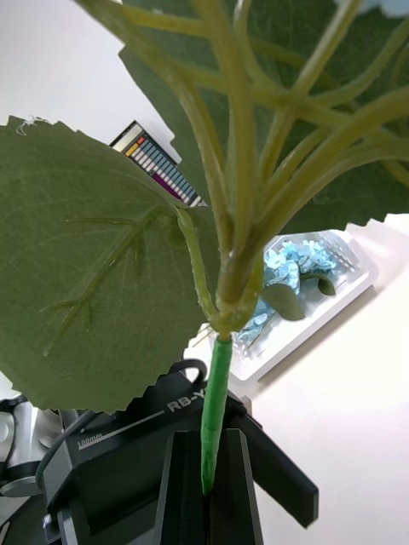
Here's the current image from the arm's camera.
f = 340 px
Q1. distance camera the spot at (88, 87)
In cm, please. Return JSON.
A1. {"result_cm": 195.7}

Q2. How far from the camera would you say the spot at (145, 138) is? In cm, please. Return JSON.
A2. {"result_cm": 200.4}

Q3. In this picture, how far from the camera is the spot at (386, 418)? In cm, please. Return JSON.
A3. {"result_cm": 46.0}

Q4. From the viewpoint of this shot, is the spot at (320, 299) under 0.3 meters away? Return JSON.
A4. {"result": false}

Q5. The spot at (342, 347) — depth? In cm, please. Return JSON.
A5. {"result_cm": 59.7}

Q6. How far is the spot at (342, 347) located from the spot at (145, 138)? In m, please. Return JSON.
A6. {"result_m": 1.793}

